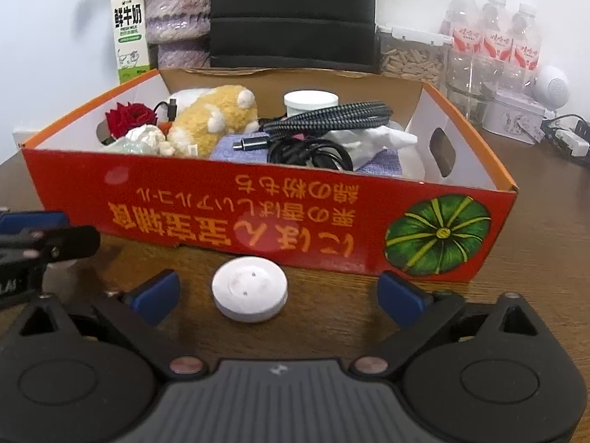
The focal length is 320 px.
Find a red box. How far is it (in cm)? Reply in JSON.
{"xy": [436, 228], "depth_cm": 14.8}
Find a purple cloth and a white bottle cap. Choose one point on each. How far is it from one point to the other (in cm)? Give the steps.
Purple cloth: pixel (386, 162), depth: about 20.2 cm
White bottle cap: pixel (248, 287), depth: about 16.4 cm
Difference across the image: about 11.3 cm
Depth difference = 20.2 - 16.4 = 3.8 cm
Straight-line distance = sqrt(difference across the image^2 + depth difference^2) = sqrt(11.3^2 + 3.8^2) = 11.9 cm
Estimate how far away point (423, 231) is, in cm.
15.1
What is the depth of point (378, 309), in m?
0.160
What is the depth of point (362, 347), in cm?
14.2
